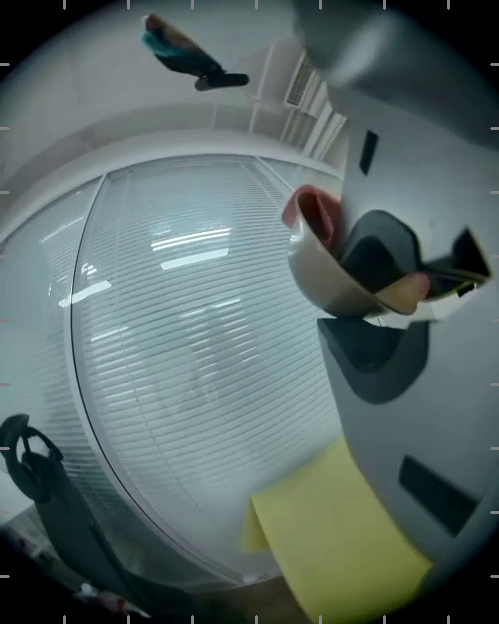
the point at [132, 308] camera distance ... 35.4 cm
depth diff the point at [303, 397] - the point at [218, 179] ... -25.6 cm
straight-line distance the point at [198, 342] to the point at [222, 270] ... 23.4 cm
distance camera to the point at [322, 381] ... 41.1 cm
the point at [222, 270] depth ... 45.6 cm
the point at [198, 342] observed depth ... 37.2 cm
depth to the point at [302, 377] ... 40.3 cm
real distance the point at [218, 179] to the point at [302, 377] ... 100.2 cm
